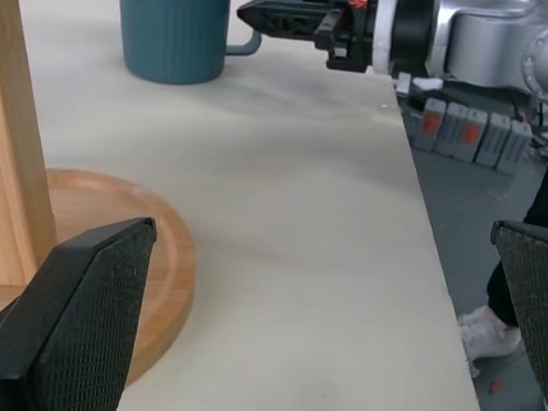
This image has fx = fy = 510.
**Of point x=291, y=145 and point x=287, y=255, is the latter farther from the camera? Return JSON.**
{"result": false}

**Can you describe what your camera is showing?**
Between two dark gripper fingers is a white tabletop with a round wooden board, an upright piece of wood and a teal mug, with another robot arm reaching in at the top and a person's shoe on the grey floor beyond.

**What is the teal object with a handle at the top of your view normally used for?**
Holding drinks

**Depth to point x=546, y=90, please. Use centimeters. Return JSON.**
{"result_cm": 29.1}

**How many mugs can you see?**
One

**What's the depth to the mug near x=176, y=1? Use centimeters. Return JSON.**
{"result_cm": 33.7}

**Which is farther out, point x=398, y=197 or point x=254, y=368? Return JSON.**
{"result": "point x=398, y=197"}

